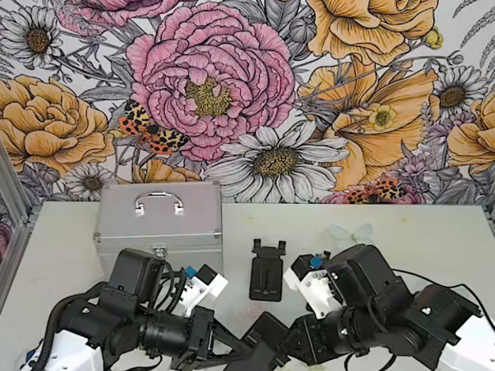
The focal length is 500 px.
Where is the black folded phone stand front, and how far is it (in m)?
(267, 270), 1.029 m
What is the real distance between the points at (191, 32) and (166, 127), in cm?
22.3
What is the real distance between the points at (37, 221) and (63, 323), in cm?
74.1
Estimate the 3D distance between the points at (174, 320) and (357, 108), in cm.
65.2
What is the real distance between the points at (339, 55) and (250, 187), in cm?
38.2
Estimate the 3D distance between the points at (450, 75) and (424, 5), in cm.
16.5
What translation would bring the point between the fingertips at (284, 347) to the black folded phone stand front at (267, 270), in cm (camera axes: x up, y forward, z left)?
10.8, 27.4, 1.2
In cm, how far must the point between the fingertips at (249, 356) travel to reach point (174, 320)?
12.2
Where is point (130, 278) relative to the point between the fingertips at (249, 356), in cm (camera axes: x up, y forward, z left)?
11.5, -8.4, 15.0
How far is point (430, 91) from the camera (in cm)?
104.2
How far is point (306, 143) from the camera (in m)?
1.13
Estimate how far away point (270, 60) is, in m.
0.98
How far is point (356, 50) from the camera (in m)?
0.97
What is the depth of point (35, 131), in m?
1.11
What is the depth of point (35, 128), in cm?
109.9
